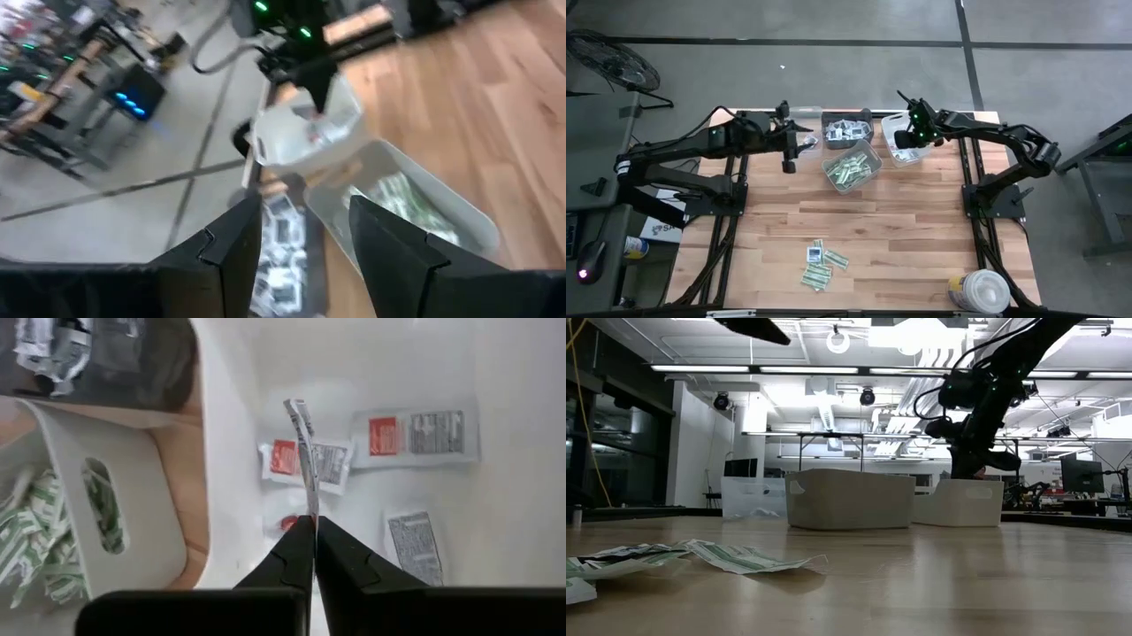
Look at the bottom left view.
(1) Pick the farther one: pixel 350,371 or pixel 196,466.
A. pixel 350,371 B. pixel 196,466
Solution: B. pixel 196,466
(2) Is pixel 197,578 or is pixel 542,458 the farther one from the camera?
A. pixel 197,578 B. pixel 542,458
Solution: A. pixel 197,578
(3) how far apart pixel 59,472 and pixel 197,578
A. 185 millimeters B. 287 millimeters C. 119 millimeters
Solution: C. 119 millimeters
